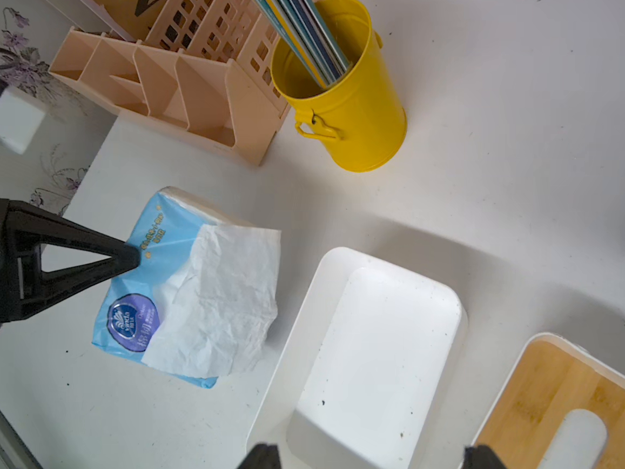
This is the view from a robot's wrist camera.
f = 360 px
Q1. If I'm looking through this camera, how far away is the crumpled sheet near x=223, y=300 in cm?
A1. 27.7cm

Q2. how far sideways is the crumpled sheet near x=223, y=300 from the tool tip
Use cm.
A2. left 10.9cm

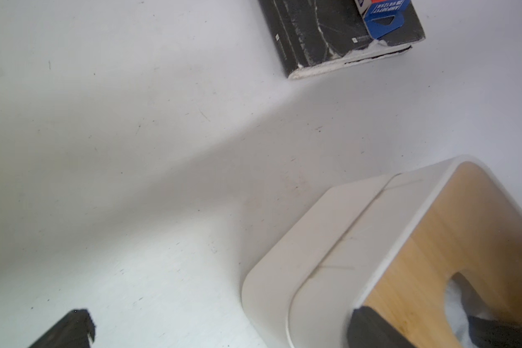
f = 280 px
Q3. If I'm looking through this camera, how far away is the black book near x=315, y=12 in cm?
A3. 23.2cm

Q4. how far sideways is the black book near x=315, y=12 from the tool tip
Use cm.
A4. right 7.8cm

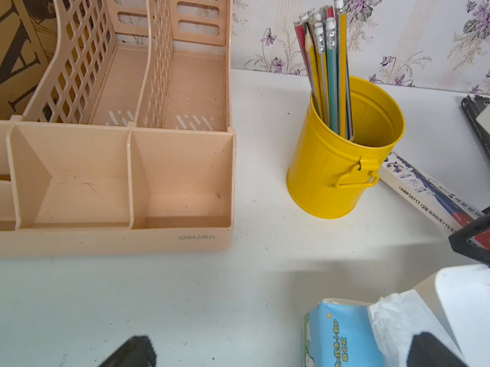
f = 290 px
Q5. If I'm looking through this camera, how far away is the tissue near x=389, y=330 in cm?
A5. 19.5cm

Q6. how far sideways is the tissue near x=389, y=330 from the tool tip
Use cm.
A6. right 7.2cm

